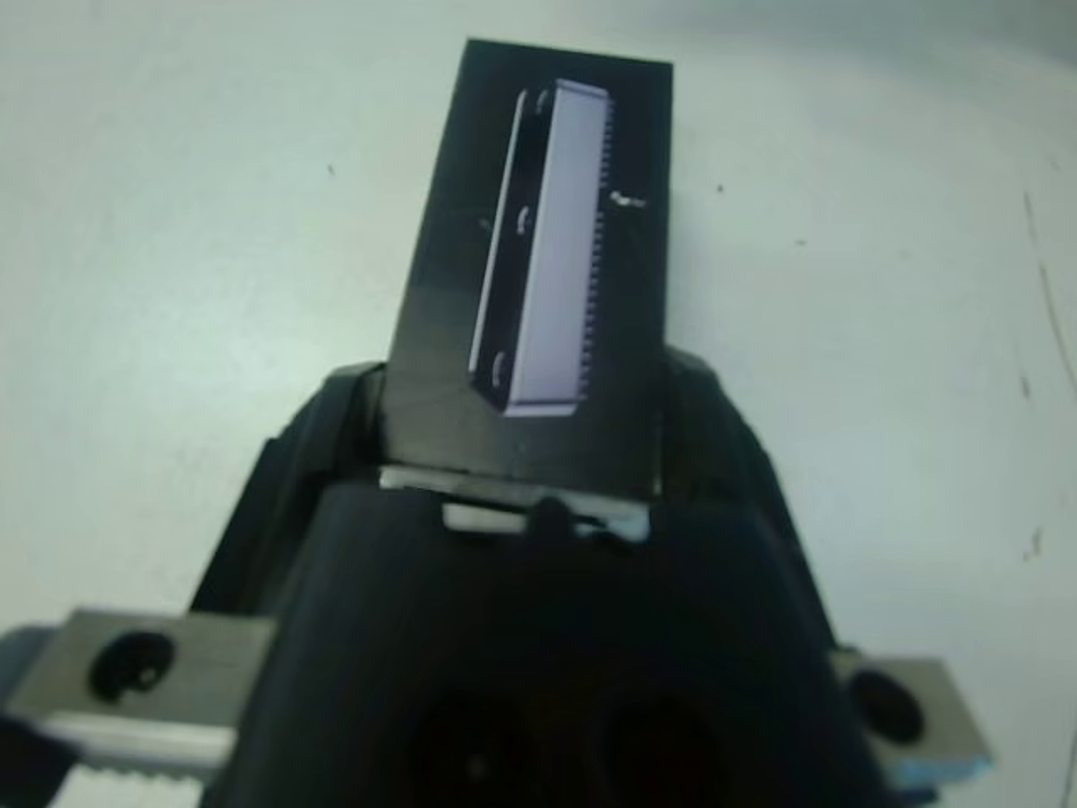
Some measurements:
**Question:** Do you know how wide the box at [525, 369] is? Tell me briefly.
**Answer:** roughly 0.052 m

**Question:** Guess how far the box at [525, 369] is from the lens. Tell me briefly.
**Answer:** About 0.096 m.

